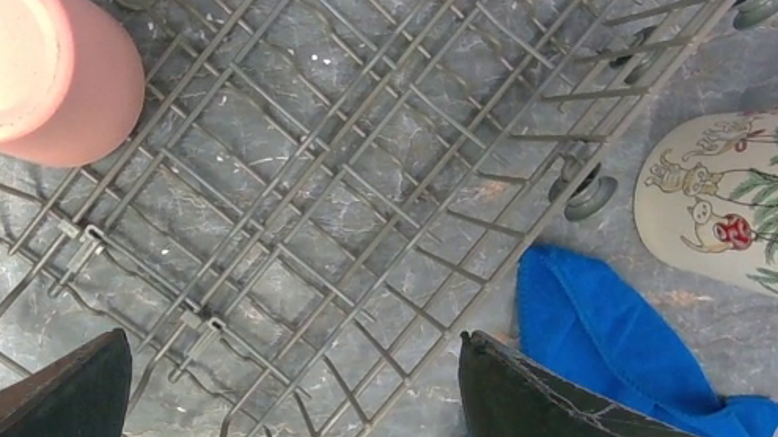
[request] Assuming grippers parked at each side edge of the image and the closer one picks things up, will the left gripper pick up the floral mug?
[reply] No.
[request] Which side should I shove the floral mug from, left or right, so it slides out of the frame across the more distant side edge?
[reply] Right.
